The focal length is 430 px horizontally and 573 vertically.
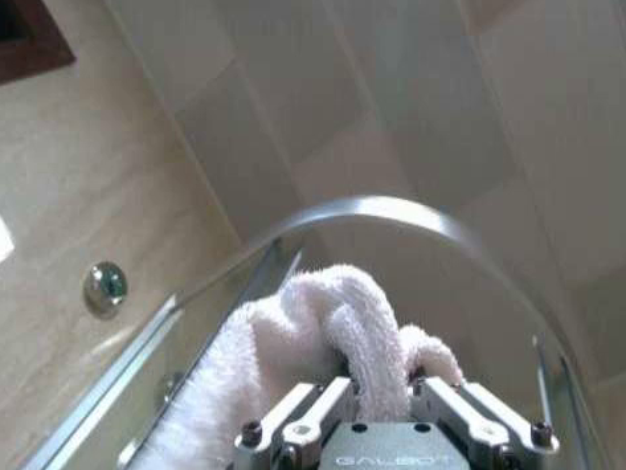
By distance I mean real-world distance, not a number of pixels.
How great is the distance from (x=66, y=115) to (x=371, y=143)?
784 mm

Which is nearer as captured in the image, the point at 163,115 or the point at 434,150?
the point at 434,150

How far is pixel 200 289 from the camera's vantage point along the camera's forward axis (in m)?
1.133

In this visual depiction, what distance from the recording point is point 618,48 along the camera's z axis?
954 millimetres

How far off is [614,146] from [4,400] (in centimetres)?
139.7

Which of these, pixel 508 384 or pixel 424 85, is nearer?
pixel 424 85

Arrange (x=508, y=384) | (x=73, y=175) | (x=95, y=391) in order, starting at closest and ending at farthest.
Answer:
1. (x=95, y=391)
2. (x=73, y=175)
3. (x=508, y=384)

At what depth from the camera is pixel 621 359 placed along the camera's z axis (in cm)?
118.7

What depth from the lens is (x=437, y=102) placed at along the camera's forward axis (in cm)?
113.8

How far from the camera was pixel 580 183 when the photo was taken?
1.077 m

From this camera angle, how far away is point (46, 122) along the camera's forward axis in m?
1.096

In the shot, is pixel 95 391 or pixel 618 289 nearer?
pixel 95 391

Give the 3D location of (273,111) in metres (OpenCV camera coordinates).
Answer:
(-0.114, -0.275, 1.304)

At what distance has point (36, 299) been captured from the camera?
951 mm

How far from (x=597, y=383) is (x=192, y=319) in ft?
3.891

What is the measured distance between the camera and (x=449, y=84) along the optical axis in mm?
1112

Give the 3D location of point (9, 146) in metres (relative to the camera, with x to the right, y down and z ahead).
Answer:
(-0.655, -0.145, 1.011)

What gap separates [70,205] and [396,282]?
2.815 ft

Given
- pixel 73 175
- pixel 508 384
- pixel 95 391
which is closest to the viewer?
pixel 95 391

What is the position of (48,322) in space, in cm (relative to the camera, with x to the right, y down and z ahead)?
(-54.4, 13.6, 95.5)

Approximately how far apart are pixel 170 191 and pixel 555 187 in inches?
43.21

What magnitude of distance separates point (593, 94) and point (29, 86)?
1364mm

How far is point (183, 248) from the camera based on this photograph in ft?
4.286
